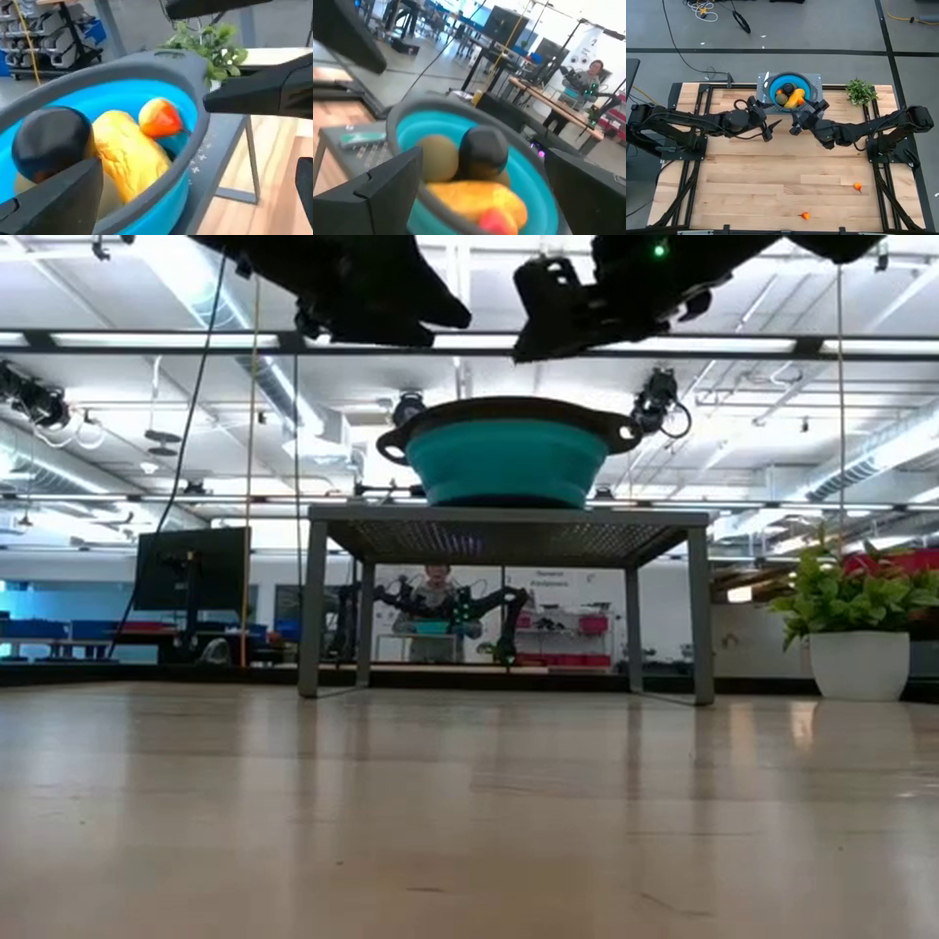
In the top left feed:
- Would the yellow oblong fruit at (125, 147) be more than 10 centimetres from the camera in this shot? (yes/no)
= Yes.
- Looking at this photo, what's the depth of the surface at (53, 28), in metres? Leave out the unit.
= 2.902
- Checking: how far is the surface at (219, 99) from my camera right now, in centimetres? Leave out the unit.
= 14.9
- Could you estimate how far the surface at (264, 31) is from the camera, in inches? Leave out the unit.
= 108.7
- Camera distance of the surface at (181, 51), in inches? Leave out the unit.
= 10.9
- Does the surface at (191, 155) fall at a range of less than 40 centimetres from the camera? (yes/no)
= Yes.
